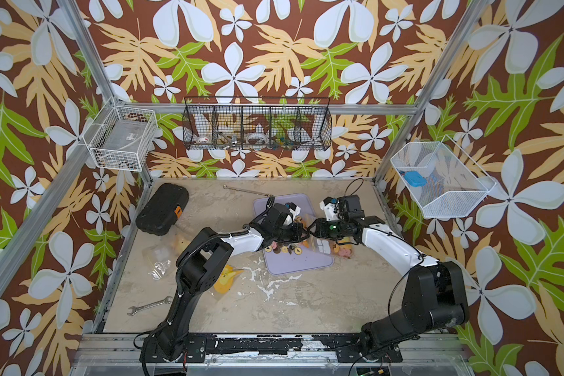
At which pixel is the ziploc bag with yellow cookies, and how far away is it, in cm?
(154, 255), 93.5 cm
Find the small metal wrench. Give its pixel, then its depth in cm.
(135, 309), 82.7 cm
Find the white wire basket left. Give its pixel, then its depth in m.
(120, 138), 0.870 m
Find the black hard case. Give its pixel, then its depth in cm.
(165, 206), 103.8 cm
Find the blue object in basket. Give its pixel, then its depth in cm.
(414, 178), 86.5 cm
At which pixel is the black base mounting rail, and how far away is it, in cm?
(347, 348), 75.5 cm
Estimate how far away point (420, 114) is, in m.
0.96
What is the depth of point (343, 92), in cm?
91.5
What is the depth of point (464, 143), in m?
0.75
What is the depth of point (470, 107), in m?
0.74
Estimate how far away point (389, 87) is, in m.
0.90
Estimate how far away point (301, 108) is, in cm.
93.6
